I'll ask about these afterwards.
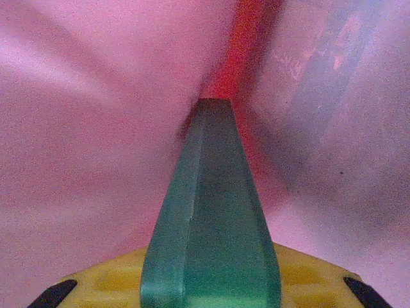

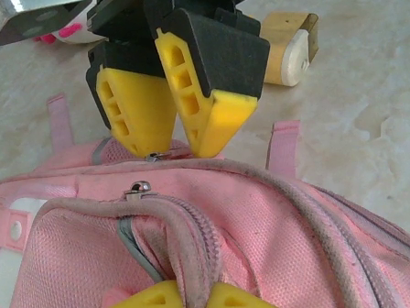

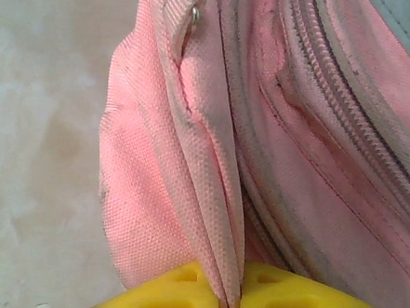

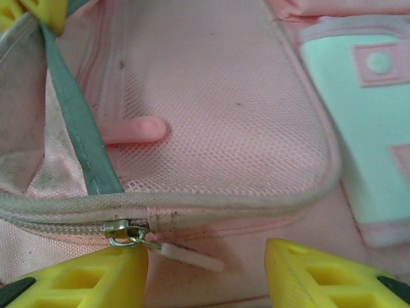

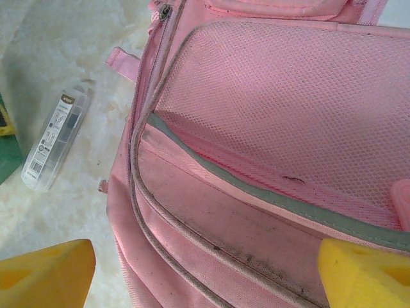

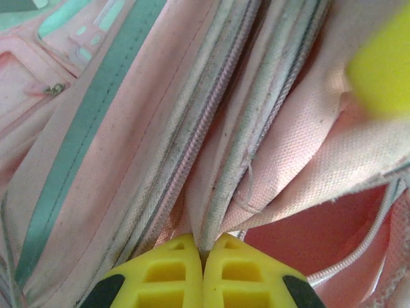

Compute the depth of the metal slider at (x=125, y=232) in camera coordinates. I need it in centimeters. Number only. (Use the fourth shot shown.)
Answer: 8.1
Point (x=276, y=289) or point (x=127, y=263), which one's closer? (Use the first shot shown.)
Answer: point (x=276, y=289)
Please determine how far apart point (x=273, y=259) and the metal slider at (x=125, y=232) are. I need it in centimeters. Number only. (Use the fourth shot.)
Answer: 5.0
